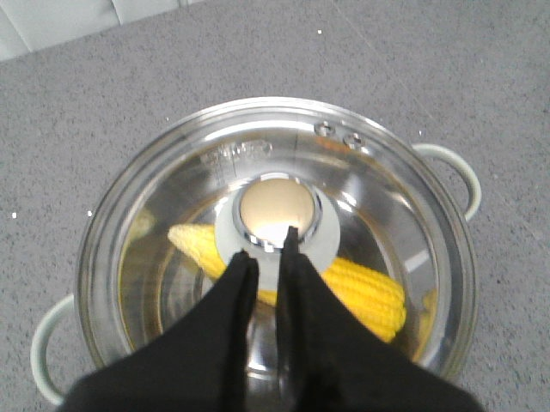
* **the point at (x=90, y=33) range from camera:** 55.3 centimetres.
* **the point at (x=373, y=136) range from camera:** 30.1 centimetres.
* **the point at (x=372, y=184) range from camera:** 31.7 centimetres.
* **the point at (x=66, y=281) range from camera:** 38.9 centimetres.
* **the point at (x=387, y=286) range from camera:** 29.5 centimetres.
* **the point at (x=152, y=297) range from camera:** 29.8 centimetres.
